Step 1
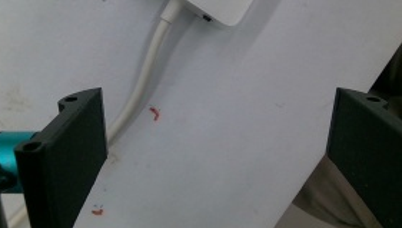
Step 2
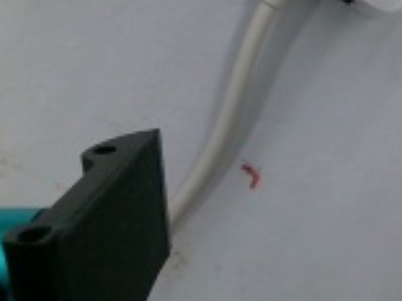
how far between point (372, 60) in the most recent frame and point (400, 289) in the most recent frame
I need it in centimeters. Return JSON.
{"estimate_cm": 10.6}
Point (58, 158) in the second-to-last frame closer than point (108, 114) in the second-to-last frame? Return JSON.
{"estimate": true}
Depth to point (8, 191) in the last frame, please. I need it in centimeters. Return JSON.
{"estimate_cm": 25.1}
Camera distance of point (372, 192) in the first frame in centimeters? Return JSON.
{"estimate_cm": 9.1}
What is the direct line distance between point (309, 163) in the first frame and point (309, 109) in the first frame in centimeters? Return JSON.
{"estimate_cm": 4.8}
